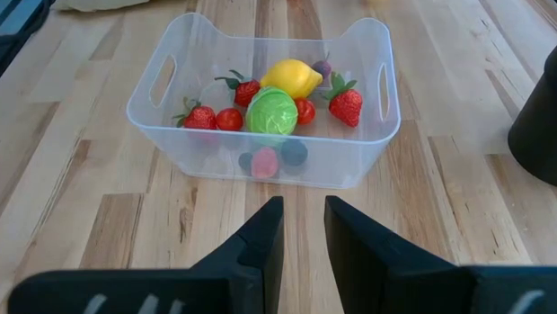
### What's the distance from my viewpoint to pixel <365, 176>?
26.6 centimeters

### Between pixel <365, 176> and pixel <411, 260>, how far is it?
21.1 centimeters

### Depth check: is pixel <411, 260> in front of pixel <253, 188> from the camera's point of view? (Y/N)
Y

### Work out how far pixel <137, 143> is from the camera's viewpoint.
29.7 centimeters

### What's the z-distance of pixel <278, 237> from the camera?
7.9 centimeters

### What's the depth of pixel <255, 110> in this frame?
25.7 centimeters

### distance from pixel <255, 110> to pixel <137, 143>?
13.3 centimeters

### Is pixel <403, 134> in excess of 60 centimeters from the lens? (Y/N)
N

